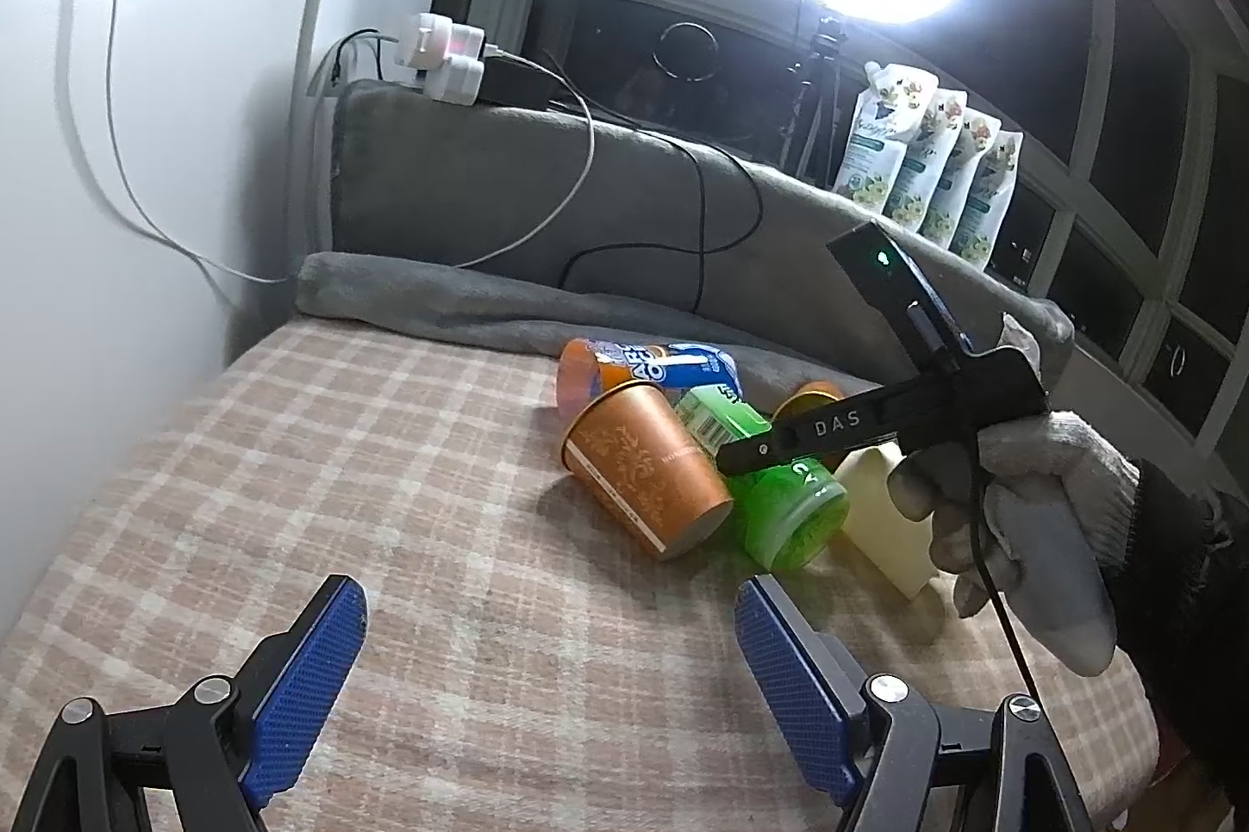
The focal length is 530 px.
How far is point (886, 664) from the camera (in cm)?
24.0
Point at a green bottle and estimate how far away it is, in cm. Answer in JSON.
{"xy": [788, 511], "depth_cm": 26.0}
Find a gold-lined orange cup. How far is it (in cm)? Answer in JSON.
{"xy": [630, 449], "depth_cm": 27.3}
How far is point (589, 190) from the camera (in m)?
0.410
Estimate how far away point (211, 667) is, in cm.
17.2
